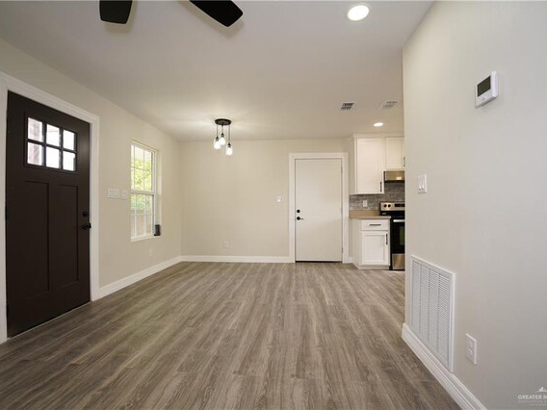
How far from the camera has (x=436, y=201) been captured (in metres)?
1.74

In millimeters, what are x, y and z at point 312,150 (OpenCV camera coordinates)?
(751, -1069, 5278)

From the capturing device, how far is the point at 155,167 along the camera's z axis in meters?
4.60

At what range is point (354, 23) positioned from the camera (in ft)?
6.42

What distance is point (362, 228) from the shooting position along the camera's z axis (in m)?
4.74

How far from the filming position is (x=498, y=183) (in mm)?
1205

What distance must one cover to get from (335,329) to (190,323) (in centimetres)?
132

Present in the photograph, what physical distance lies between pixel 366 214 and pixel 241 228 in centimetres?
242

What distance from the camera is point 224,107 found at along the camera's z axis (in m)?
3.52

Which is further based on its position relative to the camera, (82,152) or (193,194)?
(193,194)

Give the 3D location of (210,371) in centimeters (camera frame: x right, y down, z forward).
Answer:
(-41, 108, 172)

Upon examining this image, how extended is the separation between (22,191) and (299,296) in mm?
2934

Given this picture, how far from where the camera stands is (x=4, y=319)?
6.80 ft

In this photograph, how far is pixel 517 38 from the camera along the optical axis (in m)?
1.10

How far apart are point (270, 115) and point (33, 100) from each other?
2.62 m

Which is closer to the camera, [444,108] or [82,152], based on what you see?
[444,108]

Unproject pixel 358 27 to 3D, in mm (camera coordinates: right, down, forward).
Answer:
(624, -1312, 1999)

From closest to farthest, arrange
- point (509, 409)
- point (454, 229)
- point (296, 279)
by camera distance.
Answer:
point (509, 409), point (454, 229), point (296, 279)

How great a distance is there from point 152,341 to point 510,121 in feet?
8.60

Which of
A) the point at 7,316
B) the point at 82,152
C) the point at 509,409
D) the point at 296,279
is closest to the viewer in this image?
the point at 509,409

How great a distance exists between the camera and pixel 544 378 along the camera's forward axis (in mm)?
1031

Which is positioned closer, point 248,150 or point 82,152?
point 82,152

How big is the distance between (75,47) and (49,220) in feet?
5.18
